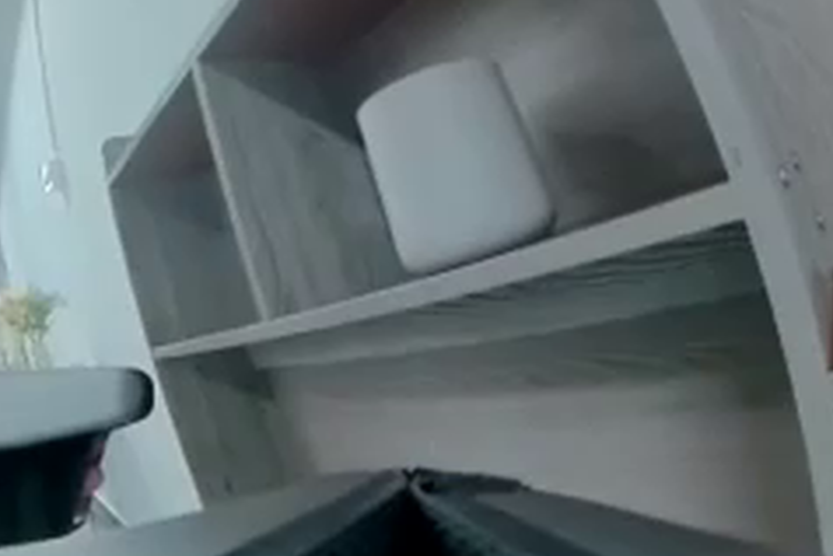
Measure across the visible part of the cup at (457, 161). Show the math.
Real span ≈ 7.9 cm
Opposite edges: (379, 187), (528, 138)
Apparent span = √((528 - 379)² + (187 - 138)²) = 157 px
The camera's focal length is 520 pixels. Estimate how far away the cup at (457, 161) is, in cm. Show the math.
Distance from the camera = focal length × real span / apparent span = 520 × 7.9 / 157 = 26.2 cm
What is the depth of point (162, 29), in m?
0.73
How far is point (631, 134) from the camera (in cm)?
29.5
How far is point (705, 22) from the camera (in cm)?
14.6
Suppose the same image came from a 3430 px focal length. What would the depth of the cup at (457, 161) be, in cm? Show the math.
Distance from the camera = focal length × real span / apparent span = 3430 × 7.9 / 157 = 172.6 cm
